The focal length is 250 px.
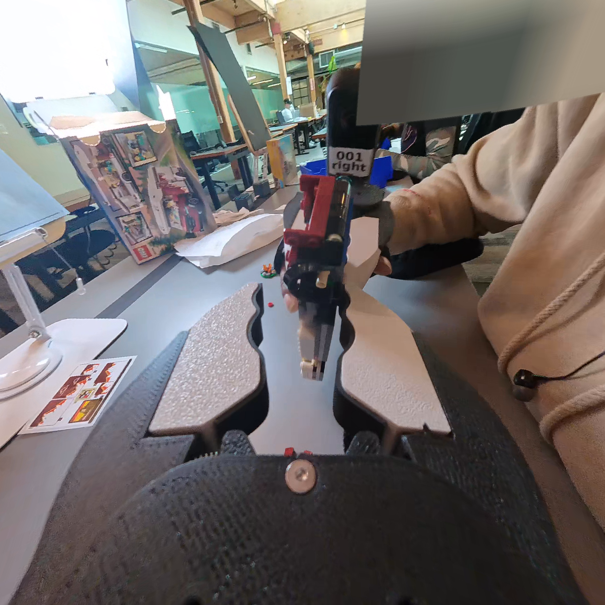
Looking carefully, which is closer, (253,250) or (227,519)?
(227,519)

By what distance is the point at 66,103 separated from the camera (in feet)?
1.890

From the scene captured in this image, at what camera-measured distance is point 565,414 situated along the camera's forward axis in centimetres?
16.2

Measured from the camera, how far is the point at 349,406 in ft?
0.231

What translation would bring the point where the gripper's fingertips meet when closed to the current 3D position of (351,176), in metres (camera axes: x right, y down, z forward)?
(0.048, -0.116, 0.106)

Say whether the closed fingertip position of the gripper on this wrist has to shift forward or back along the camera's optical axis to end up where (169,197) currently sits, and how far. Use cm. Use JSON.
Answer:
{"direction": "forward", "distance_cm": 46.0}

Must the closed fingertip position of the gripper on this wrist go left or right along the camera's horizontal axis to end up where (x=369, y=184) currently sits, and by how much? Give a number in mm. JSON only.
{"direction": "right", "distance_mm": 65}

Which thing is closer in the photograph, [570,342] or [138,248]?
[570,342]

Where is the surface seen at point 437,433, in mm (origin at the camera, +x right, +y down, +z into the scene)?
(33, 32, 62)

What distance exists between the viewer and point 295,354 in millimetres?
306

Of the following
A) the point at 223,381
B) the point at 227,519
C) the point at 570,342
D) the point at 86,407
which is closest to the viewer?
the point at 227,519

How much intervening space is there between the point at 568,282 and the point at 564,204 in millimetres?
64

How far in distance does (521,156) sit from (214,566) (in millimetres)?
403

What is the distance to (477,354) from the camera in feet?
0.873

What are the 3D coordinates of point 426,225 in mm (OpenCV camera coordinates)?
(170, -106, 349)

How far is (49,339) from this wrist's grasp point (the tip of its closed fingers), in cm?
47.8

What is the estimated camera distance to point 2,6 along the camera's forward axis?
41.9 centimetres

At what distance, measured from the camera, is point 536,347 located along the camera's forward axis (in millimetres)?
198

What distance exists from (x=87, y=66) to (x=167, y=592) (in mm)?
876

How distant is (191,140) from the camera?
4.043m

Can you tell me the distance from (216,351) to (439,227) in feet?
1.216

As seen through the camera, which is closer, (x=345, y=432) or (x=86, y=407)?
(x=345, y=432)

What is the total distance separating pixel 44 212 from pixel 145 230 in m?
0.248

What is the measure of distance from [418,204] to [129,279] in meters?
0.581

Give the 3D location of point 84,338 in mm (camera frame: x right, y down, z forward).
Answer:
(-339, 56, 395)

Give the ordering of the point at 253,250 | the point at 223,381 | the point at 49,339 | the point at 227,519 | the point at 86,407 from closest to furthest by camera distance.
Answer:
the point at 227,519 < the point at 223,381 < the point at 86,407 < the point at 49,339 < the point at 253,250

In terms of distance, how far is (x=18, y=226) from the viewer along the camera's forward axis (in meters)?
0.313
